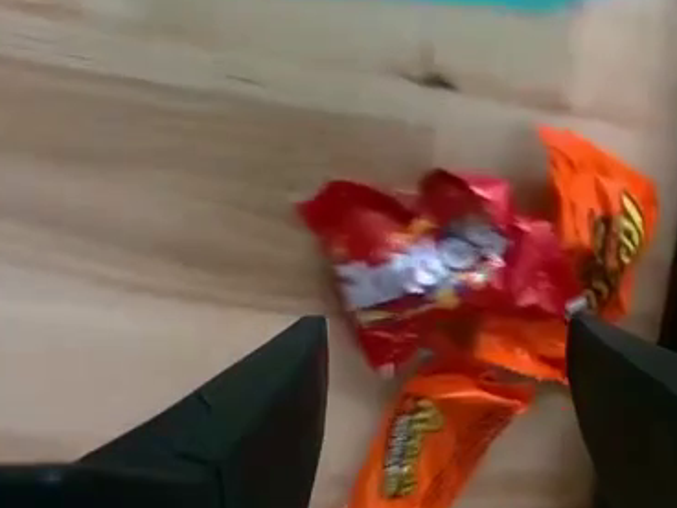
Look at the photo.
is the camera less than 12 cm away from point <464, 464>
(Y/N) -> N.
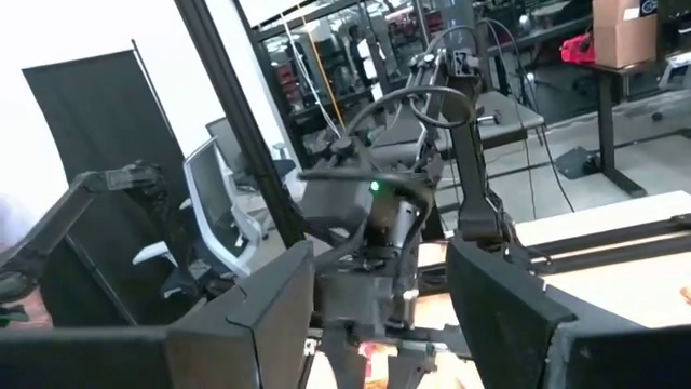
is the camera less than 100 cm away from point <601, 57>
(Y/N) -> N.
